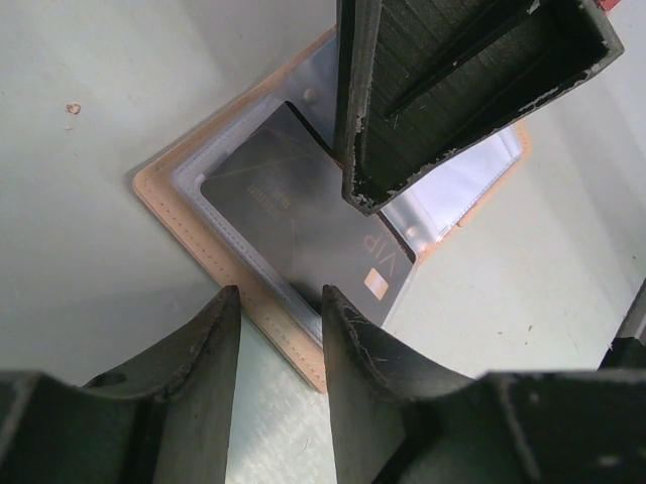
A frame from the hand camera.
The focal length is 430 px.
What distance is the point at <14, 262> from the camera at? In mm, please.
about 117 millimeters
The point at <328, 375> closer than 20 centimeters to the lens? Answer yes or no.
yes
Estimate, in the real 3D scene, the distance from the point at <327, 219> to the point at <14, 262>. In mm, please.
about 103 millimeters
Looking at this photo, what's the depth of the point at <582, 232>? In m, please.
about 0.286 meters
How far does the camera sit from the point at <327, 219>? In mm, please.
about 165 millimeters
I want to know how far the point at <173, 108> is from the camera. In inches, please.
about 6.0 inches
